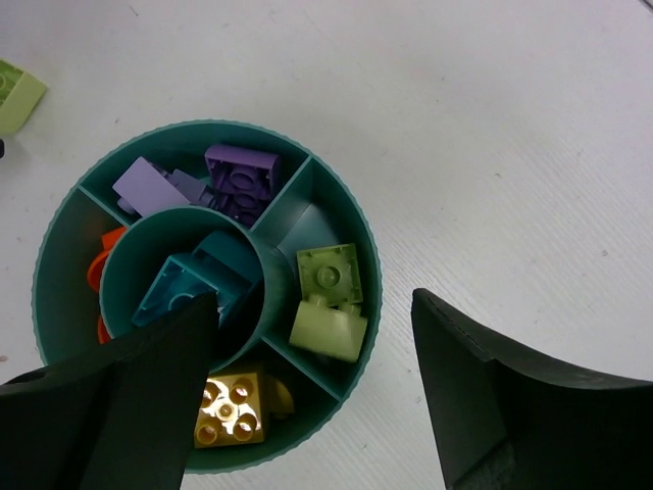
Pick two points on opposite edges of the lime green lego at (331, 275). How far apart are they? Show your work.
Actual size ≈ 3.1 cm
Edge pixels: (300, 280), (358, 272)
Size in pixels = √((358 − 300)² + (280 − 272)²) = 59 px
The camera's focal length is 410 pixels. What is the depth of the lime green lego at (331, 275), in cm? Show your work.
Depth = focal length × actual size ÷ size in pixels = 410 × 3.1 ÷ 59 = 21.5 cm
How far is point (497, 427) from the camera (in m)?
0.074
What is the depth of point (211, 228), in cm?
18.0
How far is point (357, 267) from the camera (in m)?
0.214
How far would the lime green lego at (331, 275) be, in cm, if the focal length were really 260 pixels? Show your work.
Depth = focal length × actual size ÷ size in pixels = 260 × 3.1 ÷ 59 = 13.7 cm
